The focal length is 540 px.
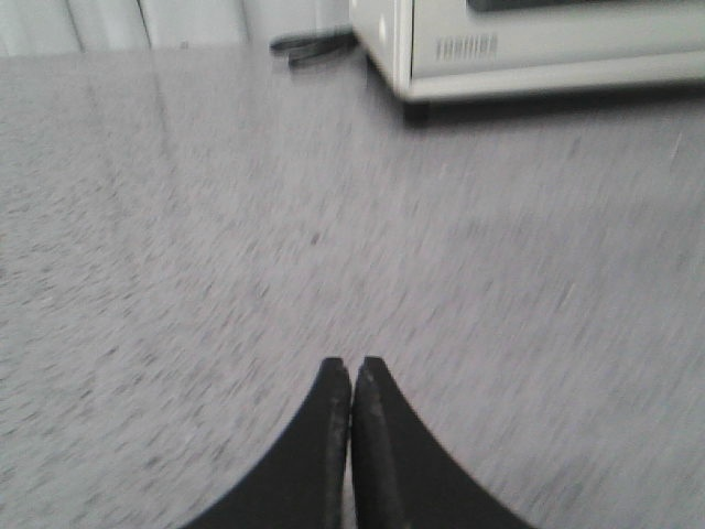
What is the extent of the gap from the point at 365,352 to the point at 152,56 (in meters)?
0.479

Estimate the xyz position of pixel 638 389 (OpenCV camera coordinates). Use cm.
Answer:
(9.5, 4.9, 18.2)

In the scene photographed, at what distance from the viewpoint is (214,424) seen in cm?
17.4

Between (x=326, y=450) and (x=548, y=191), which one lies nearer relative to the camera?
(x=326, y=450)

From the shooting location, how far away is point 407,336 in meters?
0.206

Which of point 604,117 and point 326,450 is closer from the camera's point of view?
point 326,450

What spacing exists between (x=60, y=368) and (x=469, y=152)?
252 mm

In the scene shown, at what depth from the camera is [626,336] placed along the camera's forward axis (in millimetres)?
203

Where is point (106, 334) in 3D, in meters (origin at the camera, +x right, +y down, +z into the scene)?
(-0.095, 0.035, 0.210)

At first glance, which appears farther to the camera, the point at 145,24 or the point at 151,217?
the point at 145,24

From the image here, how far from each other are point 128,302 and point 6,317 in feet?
0.154

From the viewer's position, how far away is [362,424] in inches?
3.45

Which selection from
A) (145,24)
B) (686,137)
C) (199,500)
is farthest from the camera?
(145,24)

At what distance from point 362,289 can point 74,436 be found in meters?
0.116

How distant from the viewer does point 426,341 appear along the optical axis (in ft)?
0.666

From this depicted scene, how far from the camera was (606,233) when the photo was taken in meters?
0.260

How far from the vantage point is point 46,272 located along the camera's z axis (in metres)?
0.246

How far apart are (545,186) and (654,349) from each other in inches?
4.92

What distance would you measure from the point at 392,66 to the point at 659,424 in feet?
0.862

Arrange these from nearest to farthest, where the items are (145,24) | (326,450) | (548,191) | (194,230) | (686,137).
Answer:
(326,450) → (194,230) → (548,191) → (686,137) → (145,24)

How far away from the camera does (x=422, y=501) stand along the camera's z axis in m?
0.065

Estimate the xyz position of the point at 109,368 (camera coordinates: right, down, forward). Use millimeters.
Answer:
(-87, 45, 195)

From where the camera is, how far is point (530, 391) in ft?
0.597
